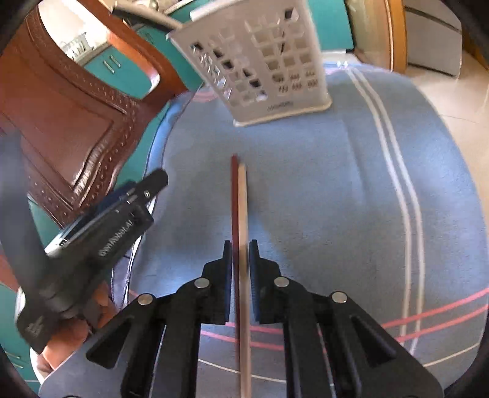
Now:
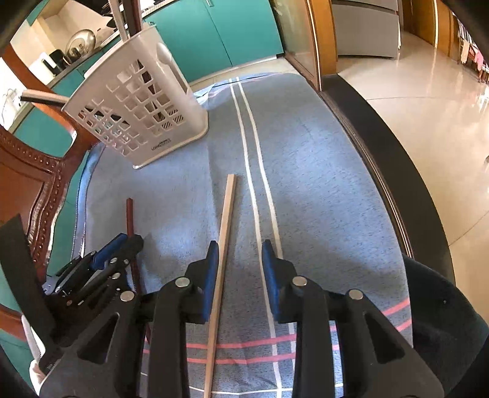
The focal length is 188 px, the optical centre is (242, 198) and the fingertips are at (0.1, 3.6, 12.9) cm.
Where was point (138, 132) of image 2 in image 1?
[261, 85]
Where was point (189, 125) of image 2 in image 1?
[319, 92]
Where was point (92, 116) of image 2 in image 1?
[210, 51]
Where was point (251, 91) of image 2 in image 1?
[373, 80]
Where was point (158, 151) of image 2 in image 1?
[274, 112]
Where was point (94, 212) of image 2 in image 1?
[176, 164]
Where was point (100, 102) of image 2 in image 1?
[228, 38]
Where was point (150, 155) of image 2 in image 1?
[263, 114]
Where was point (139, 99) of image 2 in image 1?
[279, 48]
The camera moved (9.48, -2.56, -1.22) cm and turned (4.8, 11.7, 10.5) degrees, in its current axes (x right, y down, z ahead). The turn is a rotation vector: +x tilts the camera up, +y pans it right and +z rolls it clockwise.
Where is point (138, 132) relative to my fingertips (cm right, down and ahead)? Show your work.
In image 1: (261, 85)
Lens distortion: too large to triangulate
Depth by eye: about 20.6 cm
Right of the camera: about -13.5 cm
Down from the camera: about -8.6 cm
From the fingertips = (right, down, depth) - fingertips = (-13.5, -8.6, 20.6) - (0.1, 3.6, 12.9) = (-13.6, -12.2, 7.7) cm
Between the fingers? no
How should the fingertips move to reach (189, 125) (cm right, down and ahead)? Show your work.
In image 1: (319, 92)
Lens distortion: too large to triangulate
Depth by eye: about 21.7 cm
Right of the camera: about -6.7 cm
Down from the camera: about -9.2 cm
From the fingertips = (right, down, depth) - fingertips = (-6.7, -9.2, 21.7) - (0.1, 3.6, 12.9) = (-6.8, -12.8, 8.8) cm
Between the fingers? no
